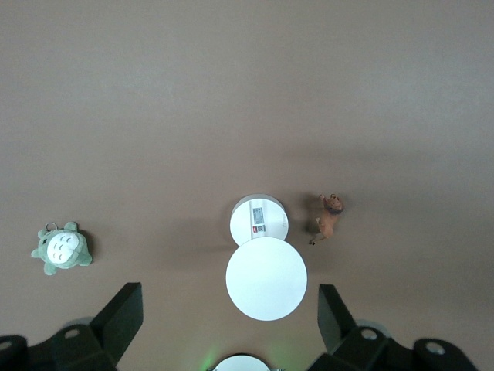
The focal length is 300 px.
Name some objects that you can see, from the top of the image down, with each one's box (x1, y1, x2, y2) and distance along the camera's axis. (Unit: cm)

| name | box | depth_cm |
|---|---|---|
| brown dog figurine | [310, 194, 344, 245] | 55.2 |
| white round container | [230, 194, 289, 246] | 60.7 |
| green plush keychain | [31, 222, 93, 275] | 57.9 |

